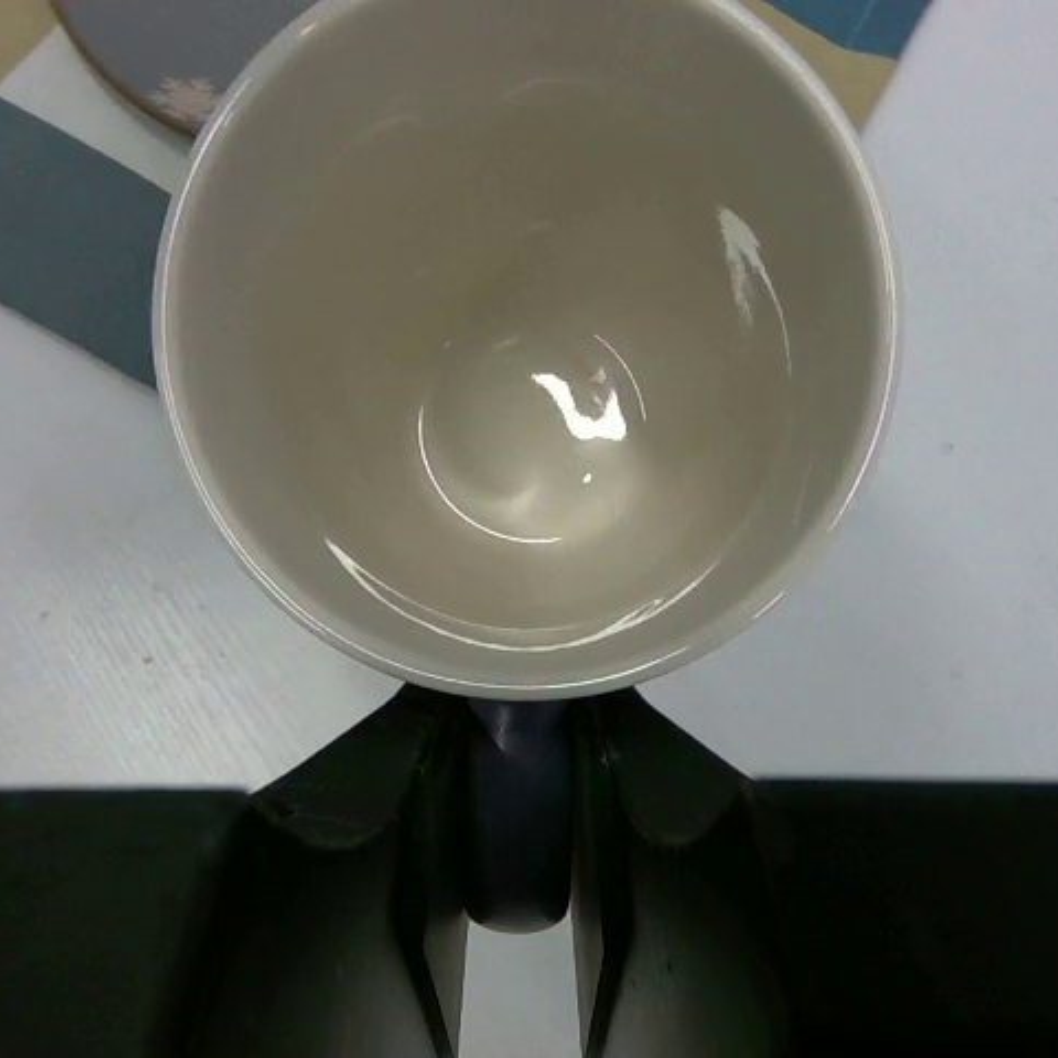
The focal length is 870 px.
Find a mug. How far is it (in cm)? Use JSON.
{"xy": [530, 292], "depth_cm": 13.8}
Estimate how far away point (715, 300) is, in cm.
12.2
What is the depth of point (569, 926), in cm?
29.3
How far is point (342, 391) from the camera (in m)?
0.12
